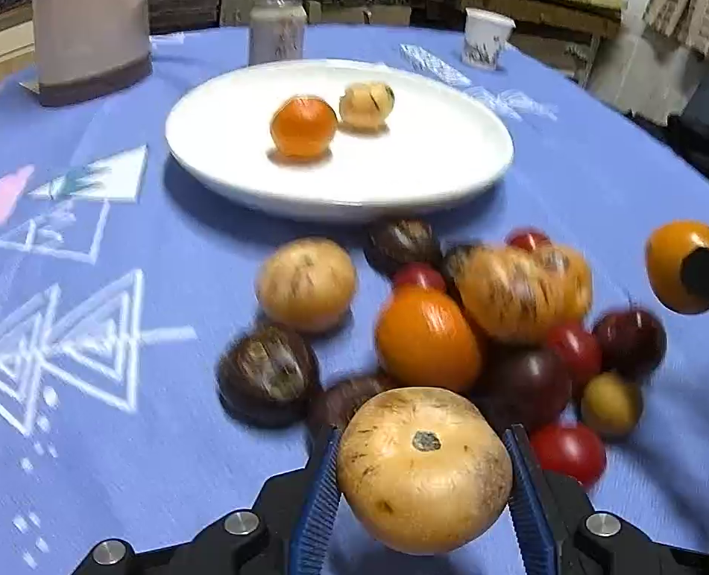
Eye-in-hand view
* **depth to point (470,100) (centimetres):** 37
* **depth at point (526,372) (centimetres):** 16
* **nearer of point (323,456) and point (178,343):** point (323,456)
